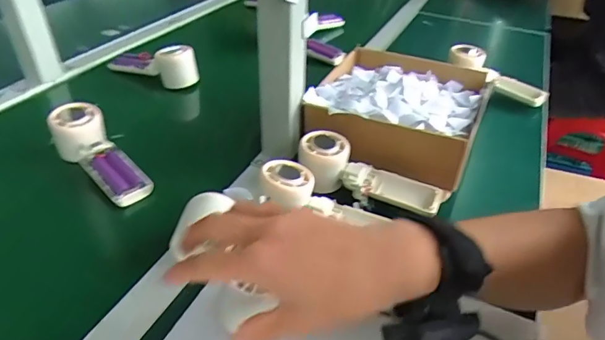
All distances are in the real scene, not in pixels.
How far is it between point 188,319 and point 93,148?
275mm

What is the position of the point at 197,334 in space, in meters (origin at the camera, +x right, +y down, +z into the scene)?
(-0.082, 0.129, 0.342)

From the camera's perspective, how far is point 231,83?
105.3 cm

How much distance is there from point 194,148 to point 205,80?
1.058 feet

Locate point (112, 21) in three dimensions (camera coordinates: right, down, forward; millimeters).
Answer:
(-594, -463, 1367)

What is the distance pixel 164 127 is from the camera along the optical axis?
0.790 m

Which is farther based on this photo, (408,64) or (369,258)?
(408,64)

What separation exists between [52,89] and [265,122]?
428 millimetres

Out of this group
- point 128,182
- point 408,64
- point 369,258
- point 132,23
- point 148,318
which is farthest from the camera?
point 132,23

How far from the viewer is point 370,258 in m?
0.259

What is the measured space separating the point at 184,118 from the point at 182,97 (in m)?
0.042

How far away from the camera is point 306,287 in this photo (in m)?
0.262

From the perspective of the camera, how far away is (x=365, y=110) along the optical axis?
1.697 feet

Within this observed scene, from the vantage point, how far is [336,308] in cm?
26.3

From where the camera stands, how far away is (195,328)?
1.132 ft

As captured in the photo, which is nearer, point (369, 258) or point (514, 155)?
point (369, 258)

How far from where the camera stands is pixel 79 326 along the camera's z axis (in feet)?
1.996

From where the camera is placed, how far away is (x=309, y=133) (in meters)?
0.511

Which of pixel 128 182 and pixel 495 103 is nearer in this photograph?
pixel 128 182

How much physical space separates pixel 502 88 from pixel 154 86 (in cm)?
58.0

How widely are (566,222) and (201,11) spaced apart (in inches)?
33.79

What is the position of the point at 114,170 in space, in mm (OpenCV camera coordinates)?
(-218, 1, 508)

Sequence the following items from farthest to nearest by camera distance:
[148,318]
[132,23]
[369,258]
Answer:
[132,23] → [148,318] → [369,258]
